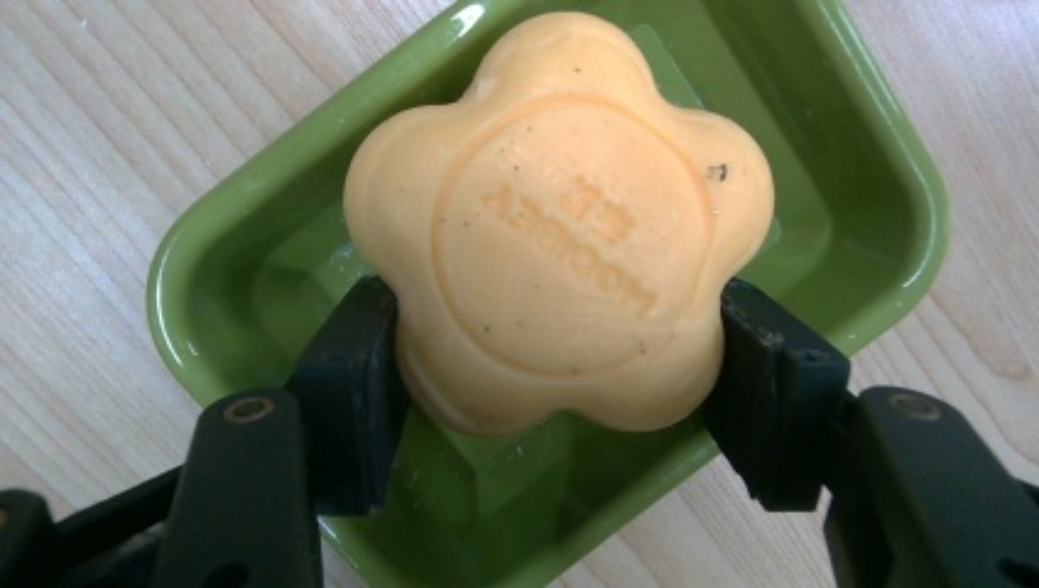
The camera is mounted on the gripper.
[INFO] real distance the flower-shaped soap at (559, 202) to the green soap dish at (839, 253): 69 mm.
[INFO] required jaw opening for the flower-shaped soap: 60 mm.
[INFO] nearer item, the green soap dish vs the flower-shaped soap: The flower-shaped soap.
